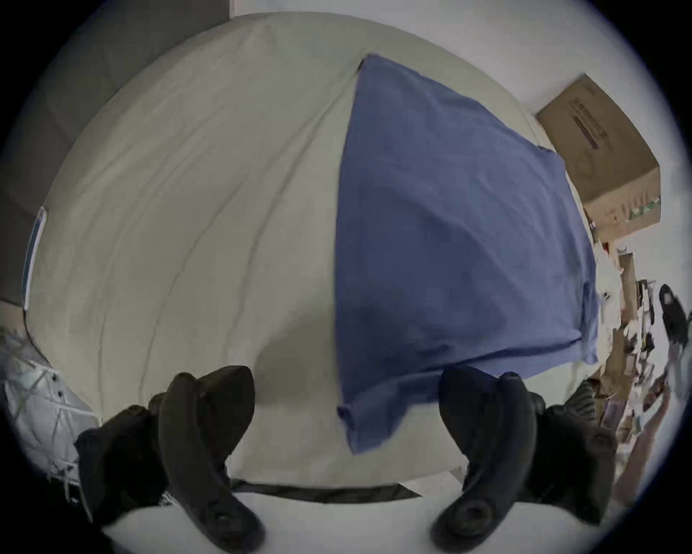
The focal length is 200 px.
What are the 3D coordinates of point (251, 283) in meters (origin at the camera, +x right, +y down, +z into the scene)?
(-0.052, 0.003, 0.105)

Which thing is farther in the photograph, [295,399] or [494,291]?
[494,291]

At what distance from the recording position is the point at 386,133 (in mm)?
142

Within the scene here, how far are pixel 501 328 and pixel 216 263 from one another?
220mm

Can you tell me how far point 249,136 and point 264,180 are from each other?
0.05 metres

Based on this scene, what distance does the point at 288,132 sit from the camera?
0.12m

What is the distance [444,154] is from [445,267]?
12.9 cm

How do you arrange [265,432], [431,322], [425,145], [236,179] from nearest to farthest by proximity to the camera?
[265,432]
[236,179]
[431,322]
[425,145]

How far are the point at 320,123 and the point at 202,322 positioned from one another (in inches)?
6.39

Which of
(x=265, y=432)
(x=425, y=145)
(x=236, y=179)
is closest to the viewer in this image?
(x=265, y=432)

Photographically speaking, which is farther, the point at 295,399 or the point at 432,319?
the point at 432,319

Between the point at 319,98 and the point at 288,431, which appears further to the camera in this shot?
the point at 319,98

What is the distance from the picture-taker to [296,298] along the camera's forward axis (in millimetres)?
107

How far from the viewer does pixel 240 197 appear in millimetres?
113

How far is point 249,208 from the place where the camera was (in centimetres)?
11.2

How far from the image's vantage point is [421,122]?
183 millimetres

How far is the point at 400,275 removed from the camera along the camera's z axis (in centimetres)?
15.0

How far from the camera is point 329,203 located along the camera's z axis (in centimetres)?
12.1

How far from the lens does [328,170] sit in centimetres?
12.5

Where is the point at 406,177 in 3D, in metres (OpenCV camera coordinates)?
(0.050, -0.085, 0.155)

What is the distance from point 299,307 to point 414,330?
8.5cm

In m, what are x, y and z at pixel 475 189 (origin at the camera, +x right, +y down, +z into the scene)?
(0.135, -0.092, 0.175)

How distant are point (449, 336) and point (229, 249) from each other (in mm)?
163
